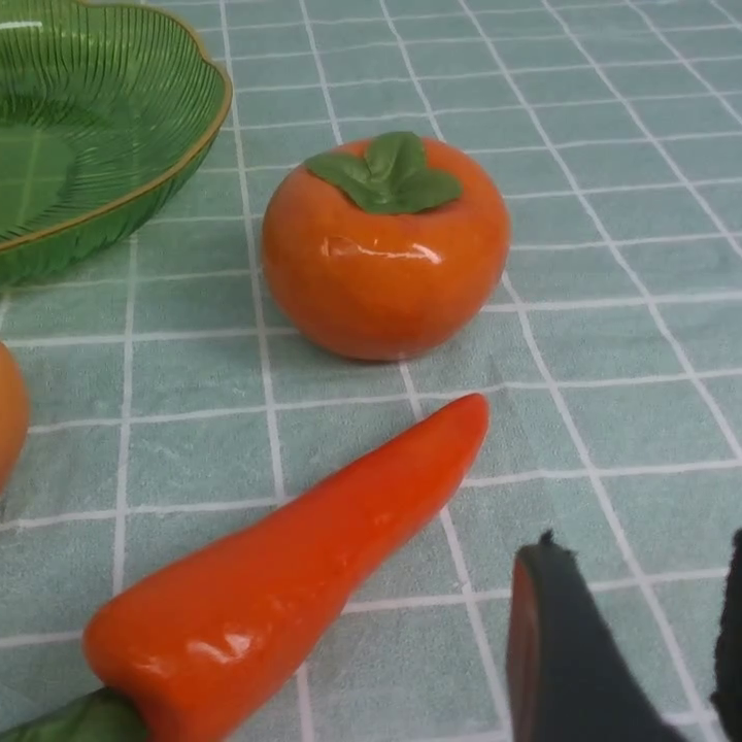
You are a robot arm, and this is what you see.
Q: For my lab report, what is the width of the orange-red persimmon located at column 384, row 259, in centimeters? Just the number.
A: 8.3
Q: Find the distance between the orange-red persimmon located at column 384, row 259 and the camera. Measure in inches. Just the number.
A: 11.3
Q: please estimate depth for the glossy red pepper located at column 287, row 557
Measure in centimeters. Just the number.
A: 23.4
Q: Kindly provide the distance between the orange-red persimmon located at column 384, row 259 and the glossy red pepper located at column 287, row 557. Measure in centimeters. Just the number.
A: 10.2
